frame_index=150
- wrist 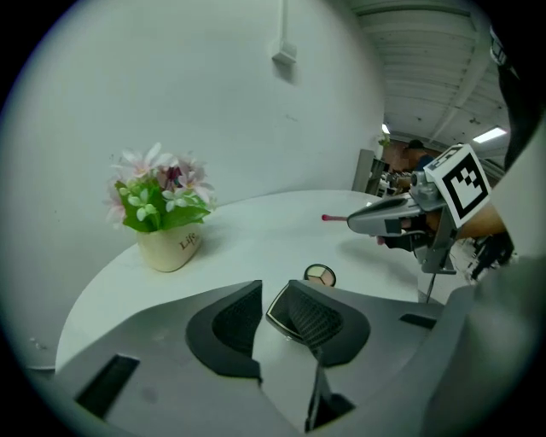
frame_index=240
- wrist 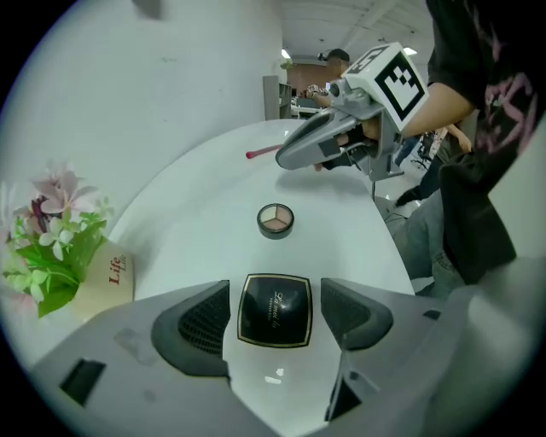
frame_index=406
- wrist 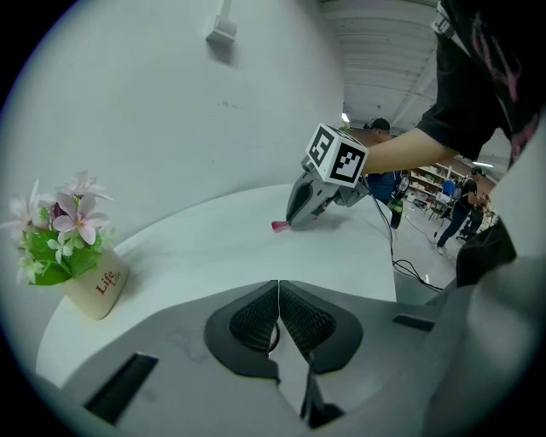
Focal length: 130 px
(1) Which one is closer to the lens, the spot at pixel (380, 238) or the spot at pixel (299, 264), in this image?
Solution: Going with the spot at pixel (299, 264).
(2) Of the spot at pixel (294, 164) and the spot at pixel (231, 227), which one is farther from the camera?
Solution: It would be the spot at pixel (294, 164).
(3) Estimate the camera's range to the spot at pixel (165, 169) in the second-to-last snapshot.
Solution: The depth is 30.3 cm.
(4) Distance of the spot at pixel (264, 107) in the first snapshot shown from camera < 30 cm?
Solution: No
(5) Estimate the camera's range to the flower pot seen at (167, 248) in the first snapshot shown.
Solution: About 16.7 cm from the camera.
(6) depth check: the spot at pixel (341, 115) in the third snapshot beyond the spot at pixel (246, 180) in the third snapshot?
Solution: Yes
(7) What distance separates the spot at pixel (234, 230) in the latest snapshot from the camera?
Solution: The spot at pixel (234, 230) in the latest snapshot sits about 27.7 cm away.
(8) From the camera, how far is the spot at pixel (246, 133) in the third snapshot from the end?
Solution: 37.0 cm, roughly.
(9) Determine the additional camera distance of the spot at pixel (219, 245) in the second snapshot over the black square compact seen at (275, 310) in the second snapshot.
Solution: Close to 6.2 cm.
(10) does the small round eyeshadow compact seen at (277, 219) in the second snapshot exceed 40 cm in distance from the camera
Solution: No
